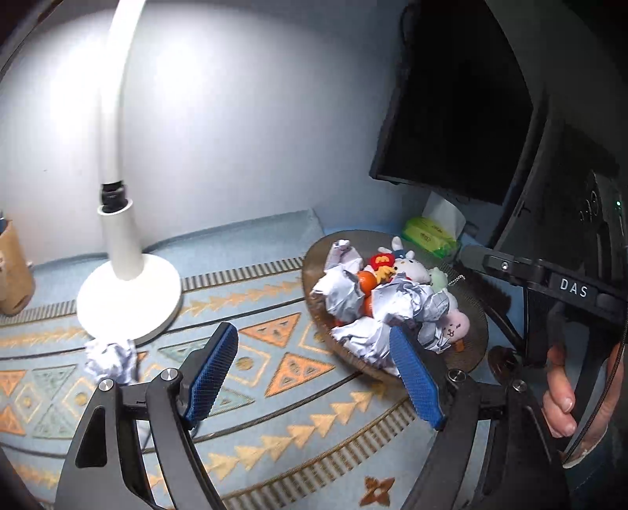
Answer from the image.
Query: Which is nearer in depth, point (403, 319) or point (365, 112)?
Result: Pretty sure it's point (403, 319).
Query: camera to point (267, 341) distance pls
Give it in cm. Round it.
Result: The depth is 27cm.
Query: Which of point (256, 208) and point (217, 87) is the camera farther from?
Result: Point (256, 208) is further away.
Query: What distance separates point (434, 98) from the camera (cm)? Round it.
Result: Maybe 30cm.
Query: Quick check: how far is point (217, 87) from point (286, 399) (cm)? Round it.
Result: Around 39cm.
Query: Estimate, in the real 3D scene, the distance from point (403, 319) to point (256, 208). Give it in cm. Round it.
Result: About 30cm.
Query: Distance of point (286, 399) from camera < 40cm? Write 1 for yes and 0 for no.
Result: 1
